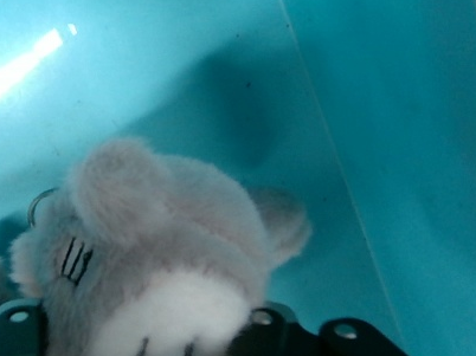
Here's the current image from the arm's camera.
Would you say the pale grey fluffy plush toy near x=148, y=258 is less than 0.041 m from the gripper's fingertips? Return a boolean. False
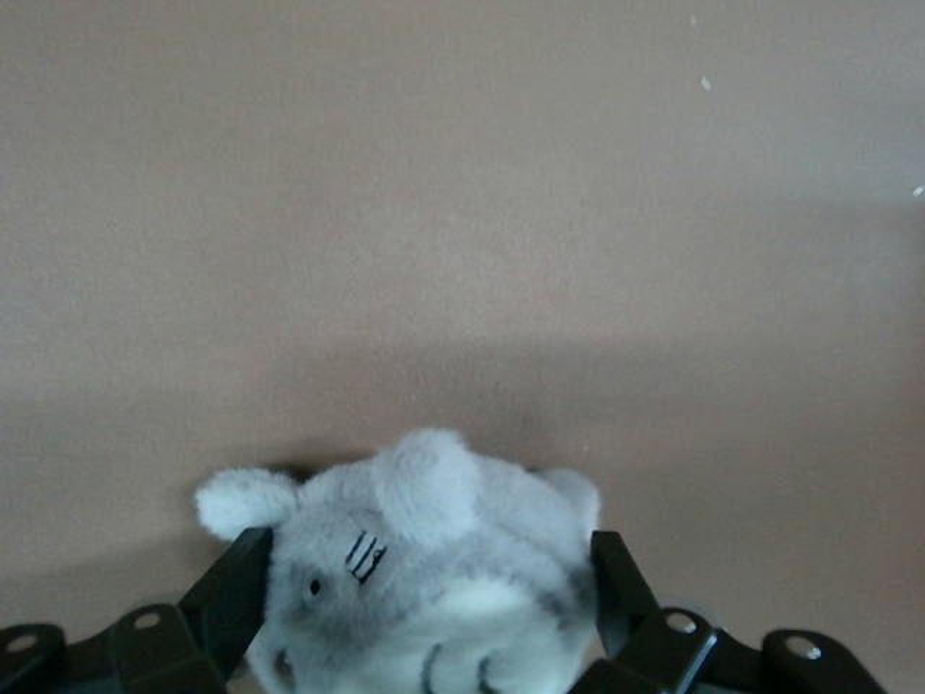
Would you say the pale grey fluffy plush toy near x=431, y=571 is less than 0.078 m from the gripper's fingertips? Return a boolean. True
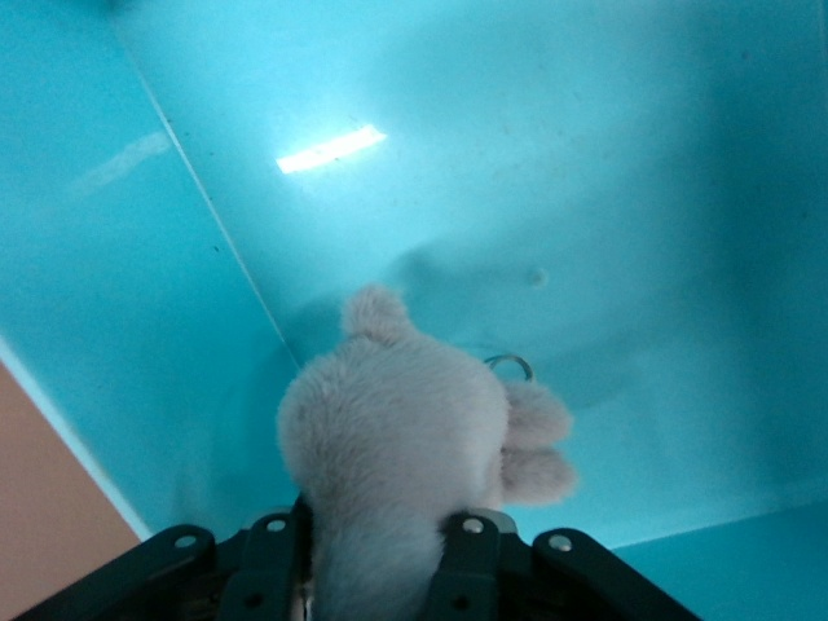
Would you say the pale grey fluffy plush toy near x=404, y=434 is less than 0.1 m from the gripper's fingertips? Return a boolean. True
